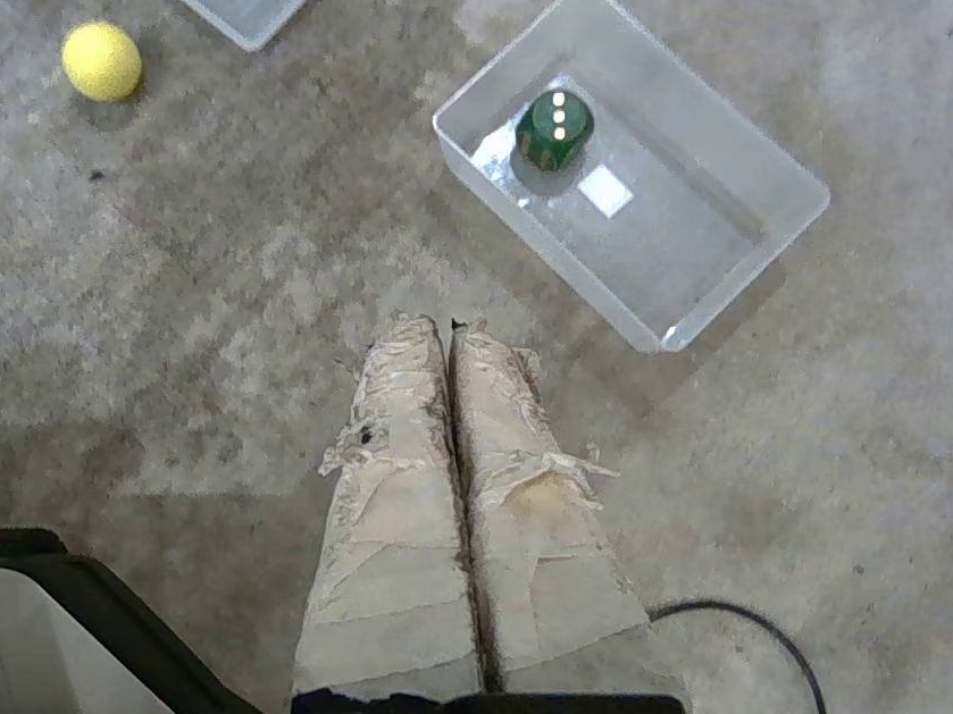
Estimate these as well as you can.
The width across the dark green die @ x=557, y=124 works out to 2 inches.
